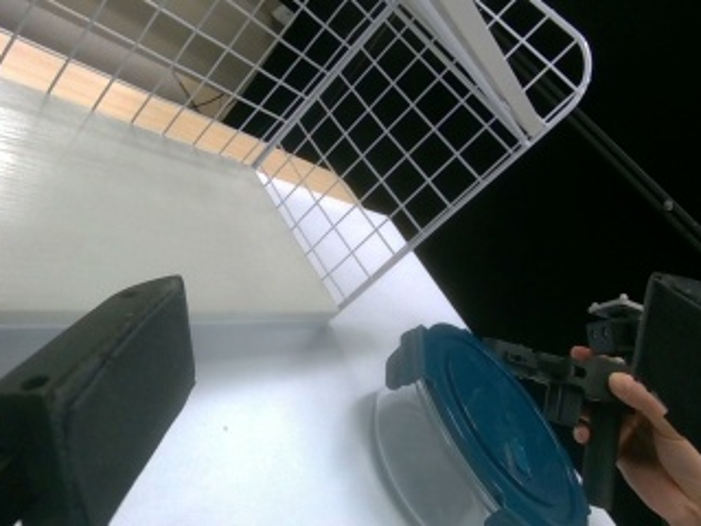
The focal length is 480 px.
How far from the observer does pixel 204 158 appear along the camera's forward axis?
0.351 metres

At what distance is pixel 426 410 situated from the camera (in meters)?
0.274

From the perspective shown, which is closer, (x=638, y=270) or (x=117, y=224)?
(x=117, y=224)

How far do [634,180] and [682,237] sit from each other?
0.169 metres

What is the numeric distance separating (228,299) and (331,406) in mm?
94

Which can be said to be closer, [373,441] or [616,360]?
[373,441]

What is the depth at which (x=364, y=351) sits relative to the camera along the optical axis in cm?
37.0

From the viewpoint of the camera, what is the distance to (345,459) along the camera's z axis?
10.74 inches

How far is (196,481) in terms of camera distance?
197 millimetres

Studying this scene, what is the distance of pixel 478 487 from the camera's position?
0.837 ft

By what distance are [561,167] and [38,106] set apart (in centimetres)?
118.7

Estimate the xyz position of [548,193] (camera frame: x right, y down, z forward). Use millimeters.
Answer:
(515, -179, 1214)

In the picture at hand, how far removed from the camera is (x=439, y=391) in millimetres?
275

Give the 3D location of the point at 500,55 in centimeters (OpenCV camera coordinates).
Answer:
(6.5, -9.0, 20.4)

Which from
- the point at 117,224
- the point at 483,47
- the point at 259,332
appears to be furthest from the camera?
the point at 259,332

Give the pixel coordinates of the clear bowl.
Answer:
[417,437]

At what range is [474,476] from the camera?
0.842 feet

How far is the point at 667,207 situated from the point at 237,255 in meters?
1.119
